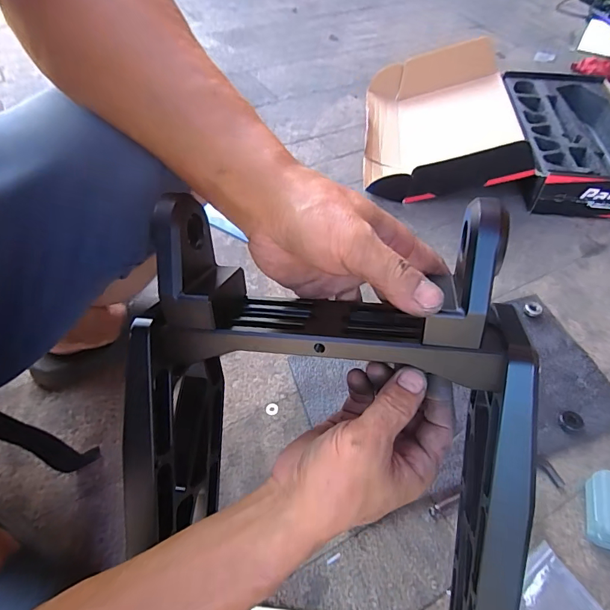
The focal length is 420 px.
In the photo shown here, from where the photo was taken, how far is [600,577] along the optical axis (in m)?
0.412

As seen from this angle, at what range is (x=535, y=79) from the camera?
103.7 cm

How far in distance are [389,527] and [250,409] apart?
0.235m

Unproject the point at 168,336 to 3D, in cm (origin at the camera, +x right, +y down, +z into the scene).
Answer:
(-8.6, 2.3, 27.2)

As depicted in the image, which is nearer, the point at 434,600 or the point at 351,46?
the point at 434,600

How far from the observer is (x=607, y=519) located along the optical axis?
41.6 cm

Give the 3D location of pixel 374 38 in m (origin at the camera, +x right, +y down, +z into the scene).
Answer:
(0.224, -0.813, 1.400)

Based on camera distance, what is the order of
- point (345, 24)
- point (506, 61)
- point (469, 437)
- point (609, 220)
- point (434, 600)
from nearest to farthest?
point (469, 437)
point (434, 600)
point (609, 220)
point (506, 61)
point (345, 24)

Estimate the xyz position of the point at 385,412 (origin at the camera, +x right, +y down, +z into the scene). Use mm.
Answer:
(46, 62, 225)

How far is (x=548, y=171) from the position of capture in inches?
31.25

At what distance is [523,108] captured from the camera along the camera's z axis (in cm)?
97.4

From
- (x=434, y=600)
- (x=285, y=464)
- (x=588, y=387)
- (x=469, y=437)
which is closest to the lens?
(x=285, y=464)

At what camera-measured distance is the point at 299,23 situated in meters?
1.480

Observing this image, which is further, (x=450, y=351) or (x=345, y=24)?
(x=345, y=24)

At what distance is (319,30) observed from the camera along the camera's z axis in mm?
1430

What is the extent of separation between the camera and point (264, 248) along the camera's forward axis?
0.836ft

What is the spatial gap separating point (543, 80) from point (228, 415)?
42.52 inches

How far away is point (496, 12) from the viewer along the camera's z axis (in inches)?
61.71

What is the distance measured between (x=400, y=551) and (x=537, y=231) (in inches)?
25.86

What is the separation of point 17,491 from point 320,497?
1.513ft

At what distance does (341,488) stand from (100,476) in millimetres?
417

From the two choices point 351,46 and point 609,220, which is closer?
point 609,220

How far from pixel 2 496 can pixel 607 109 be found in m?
1.327
